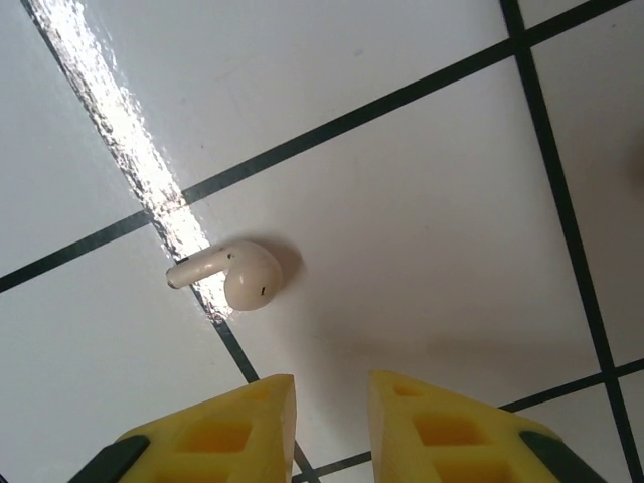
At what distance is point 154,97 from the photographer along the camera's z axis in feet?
0.320

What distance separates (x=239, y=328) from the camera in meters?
0.117

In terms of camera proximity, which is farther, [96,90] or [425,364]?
[425,364]

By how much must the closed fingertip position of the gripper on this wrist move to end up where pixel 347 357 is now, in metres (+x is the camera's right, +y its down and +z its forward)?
(0.006, -0.001, 0.027)

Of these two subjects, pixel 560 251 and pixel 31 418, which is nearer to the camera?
pixel 560 251

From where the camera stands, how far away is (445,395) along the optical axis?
0.074m

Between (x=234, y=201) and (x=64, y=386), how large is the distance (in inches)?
3.32

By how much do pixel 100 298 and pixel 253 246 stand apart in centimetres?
5.0

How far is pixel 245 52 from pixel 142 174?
0.041m

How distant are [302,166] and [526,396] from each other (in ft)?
0.323

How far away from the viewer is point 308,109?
98 millimetres

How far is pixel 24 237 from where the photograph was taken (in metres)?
0.110

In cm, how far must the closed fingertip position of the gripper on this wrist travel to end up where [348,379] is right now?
3.0

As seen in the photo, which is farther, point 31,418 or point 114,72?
point 31,418

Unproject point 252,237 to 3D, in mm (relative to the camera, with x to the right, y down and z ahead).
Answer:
(-19, -2, 109)

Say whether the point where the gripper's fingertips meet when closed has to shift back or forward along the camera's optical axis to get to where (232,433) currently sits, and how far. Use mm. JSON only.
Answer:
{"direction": "back", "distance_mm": 22}

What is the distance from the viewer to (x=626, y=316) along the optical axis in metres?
0.113

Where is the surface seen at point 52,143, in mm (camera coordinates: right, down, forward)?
(-70, -26, 102)

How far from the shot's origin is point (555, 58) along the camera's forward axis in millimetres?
93

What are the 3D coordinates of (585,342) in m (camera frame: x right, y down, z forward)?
(0.078, 0.029, 0.116)

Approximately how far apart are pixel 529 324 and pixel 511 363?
0.014m

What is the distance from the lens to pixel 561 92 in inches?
3.74

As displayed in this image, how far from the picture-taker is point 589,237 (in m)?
0.106

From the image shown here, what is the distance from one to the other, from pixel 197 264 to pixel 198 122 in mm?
38

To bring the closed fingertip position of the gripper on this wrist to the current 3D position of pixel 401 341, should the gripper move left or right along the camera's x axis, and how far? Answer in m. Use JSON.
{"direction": "right", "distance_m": 0.022}
